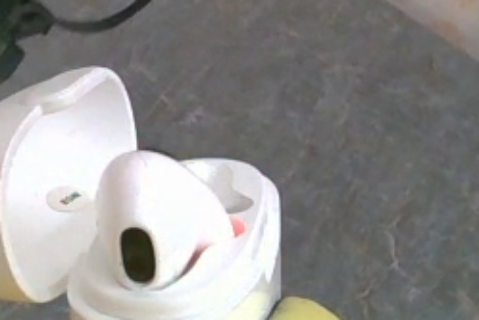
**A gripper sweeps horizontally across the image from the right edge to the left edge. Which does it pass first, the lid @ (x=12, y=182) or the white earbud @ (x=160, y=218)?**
the white earbud

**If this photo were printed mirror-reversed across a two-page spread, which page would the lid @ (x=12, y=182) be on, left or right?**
right

